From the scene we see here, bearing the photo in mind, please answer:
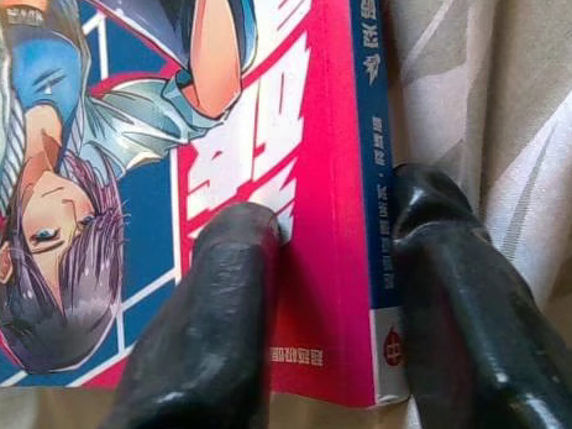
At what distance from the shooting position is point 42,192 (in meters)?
0.156

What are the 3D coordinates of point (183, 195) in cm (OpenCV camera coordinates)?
(-2.6, -0.5, 12.9)

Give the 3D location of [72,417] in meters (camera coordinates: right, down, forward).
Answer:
(-0.063, 0.060, 0.151)

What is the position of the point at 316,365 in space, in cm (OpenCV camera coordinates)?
(0.6, 2.9, 9.5)

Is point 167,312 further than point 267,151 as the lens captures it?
No

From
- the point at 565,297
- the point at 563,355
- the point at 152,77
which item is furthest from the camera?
the point at 152,77

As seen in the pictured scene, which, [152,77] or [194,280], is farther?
[152,77]

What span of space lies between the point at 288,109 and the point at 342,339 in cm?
4.9

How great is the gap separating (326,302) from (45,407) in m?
0.110

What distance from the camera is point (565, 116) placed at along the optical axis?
0.250ft

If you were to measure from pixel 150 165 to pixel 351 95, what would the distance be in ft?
0.215

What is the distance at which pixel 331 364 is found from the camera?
0.302 feet

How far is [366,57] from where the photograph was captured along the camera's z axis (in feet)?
0.317

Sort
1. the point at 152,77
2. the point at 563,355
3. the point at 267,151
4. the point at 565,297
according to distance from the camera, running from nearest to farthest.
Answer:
the point at 563,355 < the point at 565,297 < the point at 267,151 < the point at 152,77

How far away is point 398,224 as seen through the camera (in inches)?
3.40

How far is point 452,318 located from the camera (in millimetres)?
65

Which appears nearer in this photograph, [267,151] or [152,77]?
[267,151]

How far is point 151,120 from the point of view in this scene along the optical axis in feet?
0.451

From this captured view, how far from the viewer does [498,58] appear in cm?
8.5

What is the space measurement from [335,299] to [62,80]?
0.373 ft

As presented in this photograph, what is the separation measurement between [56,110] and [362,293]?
0.383 ft

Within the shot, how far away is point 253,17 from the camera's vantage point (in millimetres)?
118

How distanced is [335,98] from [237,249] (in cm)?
3.8
